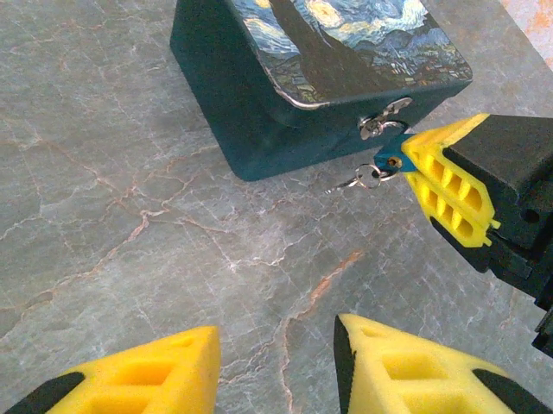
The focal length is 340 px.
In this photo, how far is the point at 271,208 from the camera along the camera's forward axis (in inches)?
8.33

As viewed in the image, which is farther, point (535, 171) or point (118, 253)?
point (118, 253)

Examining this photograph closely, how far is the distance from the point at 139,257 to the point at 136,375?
10.3cm

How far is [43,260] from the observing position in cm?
15.0

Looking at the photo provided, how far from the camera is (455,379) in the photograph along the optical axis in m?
0.06

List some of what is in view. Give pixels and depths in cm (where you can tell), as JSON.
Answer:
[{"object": "thin key", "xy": [352, 183]}, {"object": "padlock", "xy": [390, 159], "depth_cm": 18.3}, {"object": "box", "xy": [294, 78], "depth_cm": 15.7}]

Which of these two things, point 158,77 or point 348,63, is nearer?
point 348,63

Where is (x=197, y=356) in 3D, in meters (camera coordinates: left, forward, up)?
(0.016, 0.072, -0.032)

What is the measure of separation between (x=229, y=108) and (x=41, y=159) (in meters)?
0.10

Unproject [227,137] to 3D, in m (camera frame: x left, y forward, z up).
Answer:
(0.027, 0.204, 0.042)

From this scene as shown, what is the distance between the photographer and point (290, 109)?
153mm

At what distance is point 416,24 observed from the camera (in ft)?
0.77

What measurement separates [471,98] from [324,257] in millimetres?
305

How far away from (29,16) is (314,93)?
18.0 centimetres

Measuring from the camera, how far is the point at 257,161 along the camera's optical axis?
0.630 feet

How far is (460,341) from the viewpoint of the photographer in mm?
225

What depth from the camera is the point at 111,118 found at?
194 mm

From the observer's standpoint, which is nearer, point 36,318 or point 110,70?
point 36,318
